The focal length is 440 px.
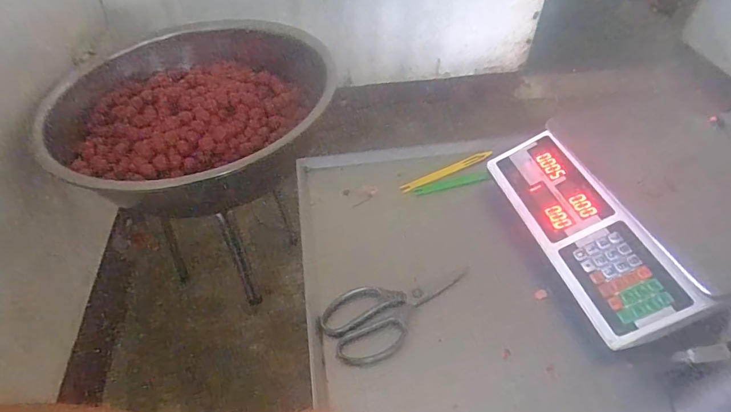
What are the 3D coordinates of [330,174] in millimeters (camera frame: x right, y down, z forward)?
(-57, -52, 711)

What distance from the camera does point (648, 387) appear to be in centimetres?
48.7

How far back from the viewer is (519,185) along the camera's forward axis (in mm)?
643

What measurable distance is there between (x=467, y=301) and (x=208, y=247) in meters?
1.082

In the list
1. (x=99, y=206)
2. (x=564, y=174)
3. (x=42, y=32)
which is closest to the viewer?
(x=564, y=174)

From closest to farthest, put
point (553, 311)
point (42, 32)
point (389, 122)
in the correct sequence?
point (553, 311) < point (42, 32) < point (389, 122)

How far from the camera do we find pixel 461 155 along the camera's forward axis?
2.384ft

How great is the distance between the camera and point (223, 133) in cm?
103.1

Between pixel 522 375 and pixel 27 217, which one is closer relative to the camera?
pixel 522 375

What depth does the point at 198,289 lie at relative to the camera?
56.06 inches

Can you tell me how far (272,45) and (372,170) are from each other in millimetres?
769

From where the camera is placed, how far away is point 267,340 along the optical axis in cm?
135.0

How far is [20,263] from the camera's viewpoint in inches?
38.26

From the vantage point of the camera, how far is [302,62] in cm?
133.6

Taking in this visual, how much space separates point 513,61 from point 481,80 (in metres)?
0.191

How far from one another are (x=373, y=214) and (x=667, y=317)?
1.293 ft

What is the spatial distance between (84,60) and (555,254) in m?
1.366

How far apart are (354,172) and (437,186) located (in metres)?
0.137

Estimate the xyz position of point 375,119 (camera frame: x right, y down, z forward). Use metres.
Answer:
(0.048, -0.412, 2.079)

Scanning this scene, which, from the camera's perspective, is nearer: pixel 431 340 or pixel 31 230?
pixel 431 340

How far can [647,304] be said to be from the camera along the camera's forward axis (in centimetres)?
49.3

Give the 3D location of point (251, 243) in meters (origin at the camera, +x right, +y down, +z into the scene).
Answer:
(-0.399, 0.132, 1.524)

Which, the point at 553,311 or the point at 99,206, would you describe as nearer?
the point at 553,311
